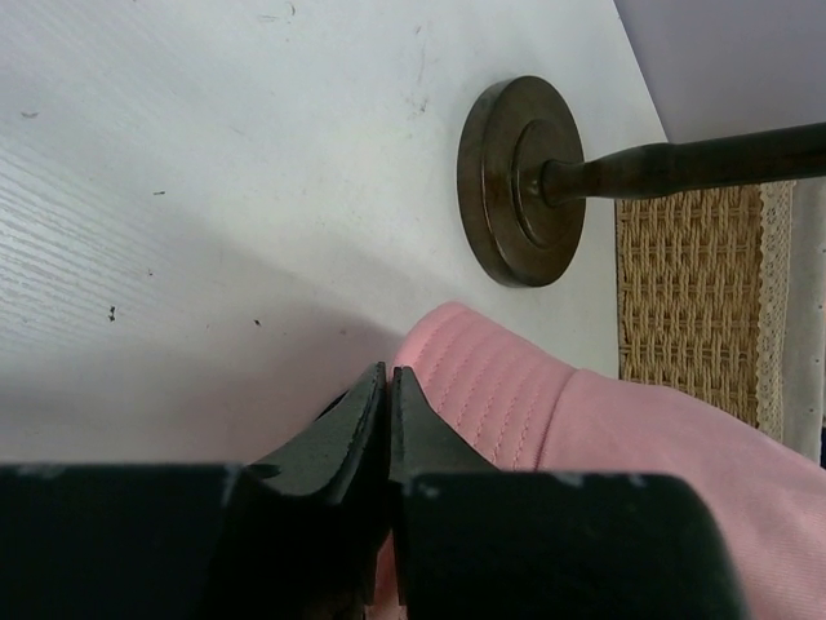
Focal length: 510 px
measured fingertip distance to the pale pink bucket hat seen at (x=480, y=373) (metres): 0.052
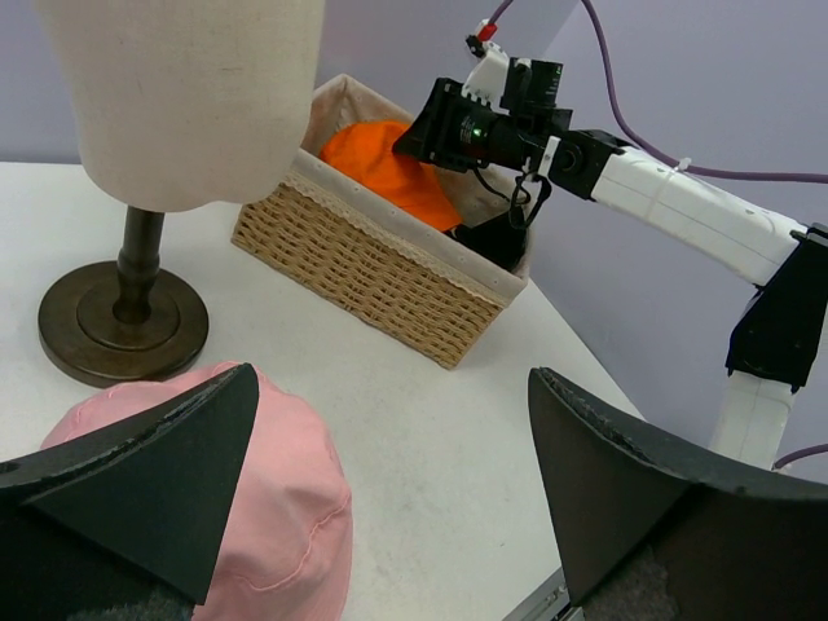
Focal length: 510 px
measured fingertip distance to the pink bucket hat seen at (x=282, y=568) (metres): 0.151
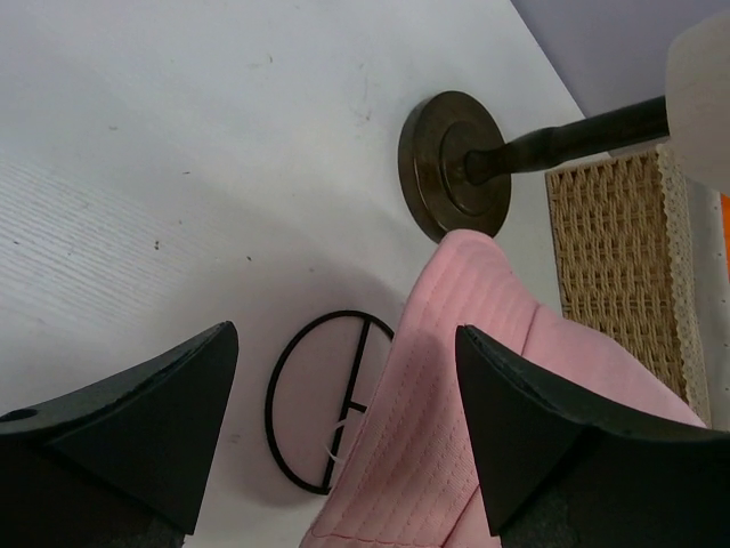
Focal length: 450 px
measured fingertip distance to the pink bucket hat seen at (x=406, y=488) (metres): 0.061
